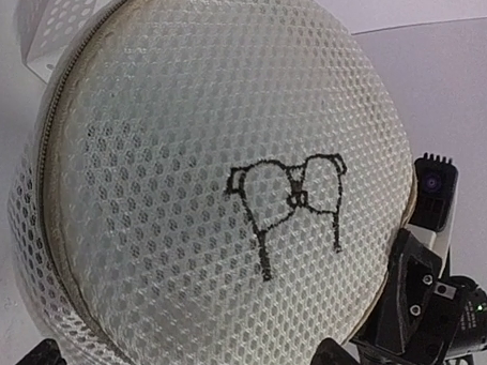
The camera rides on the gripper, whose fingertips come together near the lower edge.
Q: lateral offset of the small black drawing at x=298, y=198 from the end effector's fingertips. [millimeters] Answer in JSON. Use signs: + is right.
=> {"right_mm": 35}
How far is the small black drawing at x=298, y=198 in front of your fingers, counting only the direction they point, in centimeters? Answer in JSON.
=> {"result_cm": 3.8}
